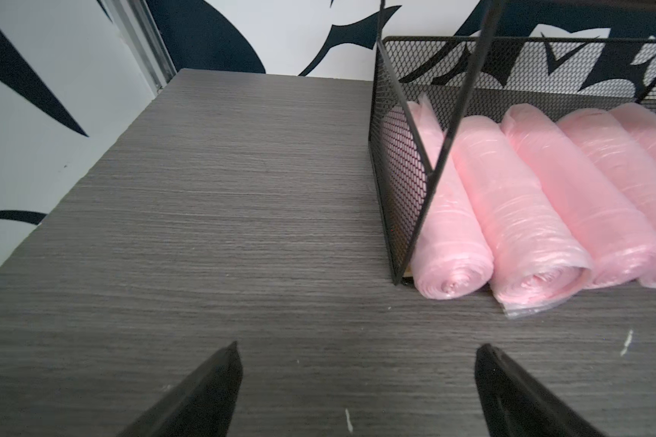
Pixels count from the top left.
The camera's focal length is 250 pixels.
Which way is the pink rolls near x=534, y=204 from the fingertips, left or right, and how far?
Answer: 10.7 cm to the right.
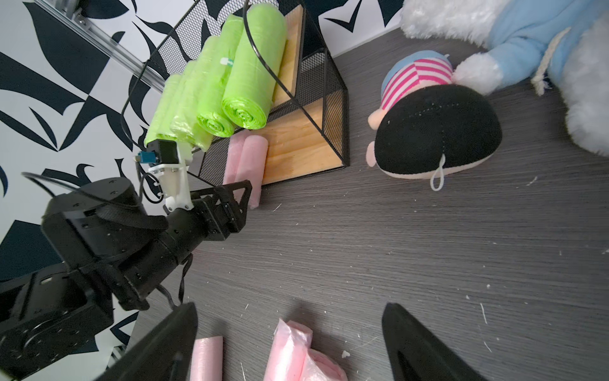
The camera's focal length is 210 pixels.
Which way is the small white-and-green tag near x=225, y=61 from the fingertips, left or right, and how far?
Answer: 8.5 cm to the left.
